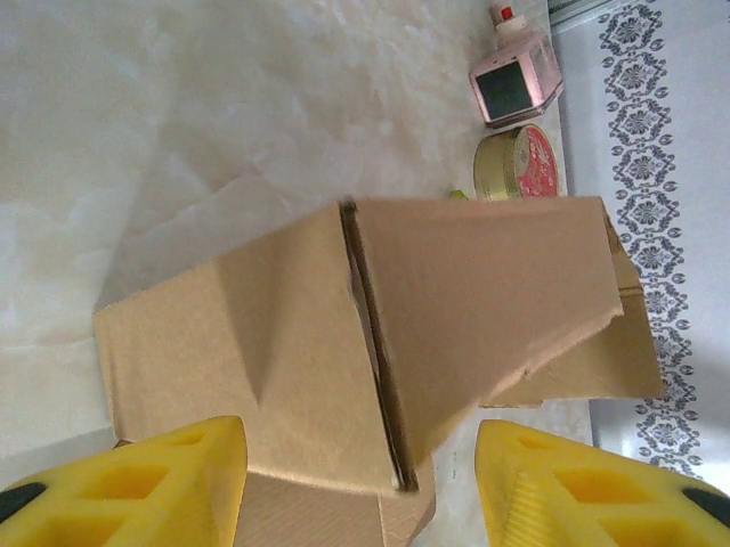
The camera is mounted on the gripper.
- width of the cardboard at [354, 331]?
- 57 mm
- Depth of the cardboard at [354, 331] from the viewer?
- 87 mm
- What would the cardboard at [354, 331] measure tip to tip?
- 204 mm
